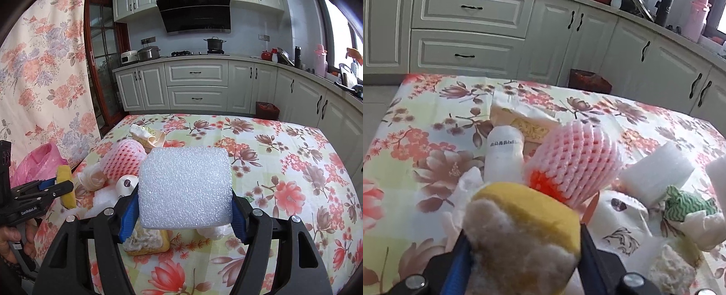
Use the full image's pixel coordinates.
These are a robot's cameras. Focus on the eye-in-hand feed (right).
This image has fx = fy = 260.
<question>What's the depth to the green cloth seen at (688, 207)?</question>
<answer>10.5 inches</answer>
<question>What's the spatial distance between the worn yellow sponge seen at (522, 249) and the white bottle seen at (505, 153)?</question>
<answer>6.7 inches</answer>
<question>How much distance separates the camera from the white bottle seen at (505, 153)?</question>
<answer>10.4 inches</answer>
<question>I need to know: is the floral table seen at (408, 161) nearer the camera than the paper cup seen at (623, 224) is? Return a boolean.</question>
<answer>false</answer>
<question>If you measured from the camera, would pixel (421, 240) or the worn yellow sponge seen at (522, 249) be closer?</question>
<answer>the worn yellow sponge seen at (522, 249)</answer>
